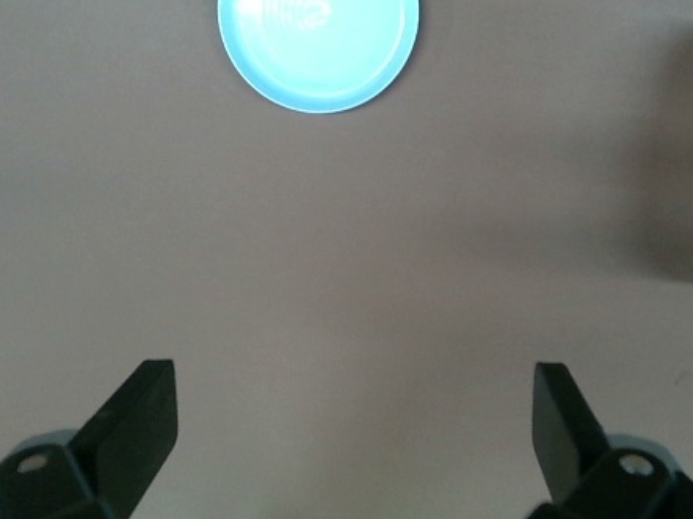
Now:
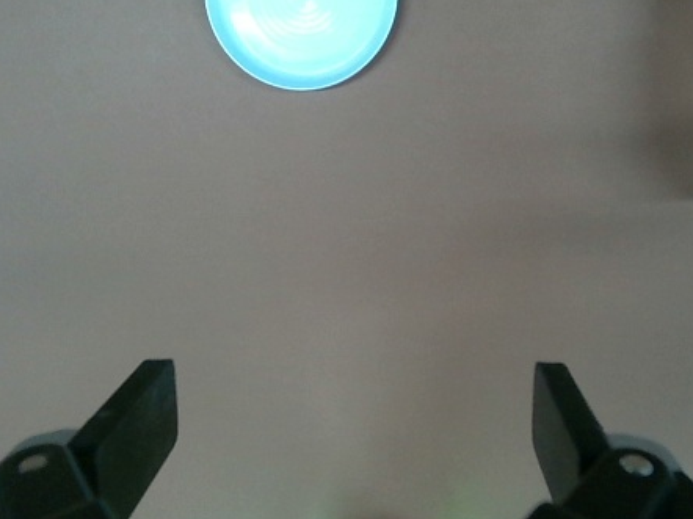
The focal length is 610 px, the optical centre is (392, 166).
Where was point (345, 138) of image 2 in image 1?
[337, 165]
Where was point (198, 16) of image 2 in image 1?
[207, 16]
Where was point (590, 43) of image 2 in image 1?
[595, 113]
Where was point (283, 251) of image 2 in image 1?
[254, 267]
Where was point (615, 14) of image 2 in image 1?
[624, 90]
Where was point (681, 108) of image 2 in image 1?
[670, 191]
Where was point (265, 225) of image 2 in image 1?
[241, 238]
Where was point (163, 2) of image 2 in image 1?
out of view
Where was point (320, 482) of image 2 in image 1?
[253, 499]
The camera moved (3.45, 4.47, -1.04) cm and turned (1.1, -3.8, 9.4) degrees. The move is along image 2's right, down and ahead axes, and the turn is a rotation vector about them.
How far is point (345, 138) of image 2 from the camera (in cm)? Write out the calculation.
In image 1: (337, 165)
Lens distortion: small
With the camera's turn undone = (337, 165) rotated by (-1.1, 3.8, -9.4) degrees = (379, 182)
Disparity in y = 182 - 138 = 44 px
Pixels from centre = 182 - 166 = 16 px
Depth = (focal length × move down - pixels from centre × move ahead) / disparity = (610 × 4.47 - 16 × (-1.04)) / 44 = (2726.7 - (-16.64)) / 44 = 2743.34 / 44 = 62.3 cm
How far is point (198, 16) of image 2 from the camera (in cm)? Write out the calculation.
In image 1: (207, 16)
Lens distortion: small
With the camera's turn undone = (207, 16) rotated by (-1.1, 3.8, -9.4) degrees = (230, 59)
Disparity in y = 59 - 16 = 43 px
Pixels from centre = 59 - 166 = -107 px
Depth = (focal length × move down - pixels from centre × move ahead) / disparity = (610 × 4.47 - (-107) × (-1.04)) / 43 = (2726.7 - 111.28) / 43 = 2615.42 / 43 = 60.8 cm
